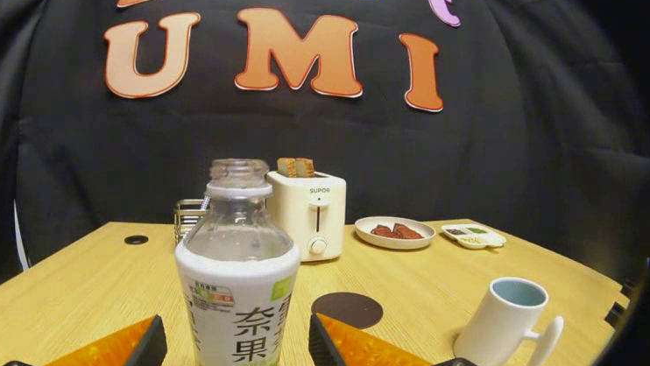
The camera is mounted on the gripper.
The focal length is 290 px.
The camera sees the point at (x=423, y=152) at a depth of 84.9 cm.
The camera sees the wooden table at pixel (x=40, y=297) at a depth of 20.4 cm.
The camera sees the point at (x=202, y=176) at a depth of 67.4 cm.
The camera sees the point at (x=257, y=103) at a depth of 68.6 cm.
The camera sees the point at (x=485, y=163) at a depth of 94.9 cm.
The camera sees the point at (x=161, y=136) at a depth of 63.2 cm.
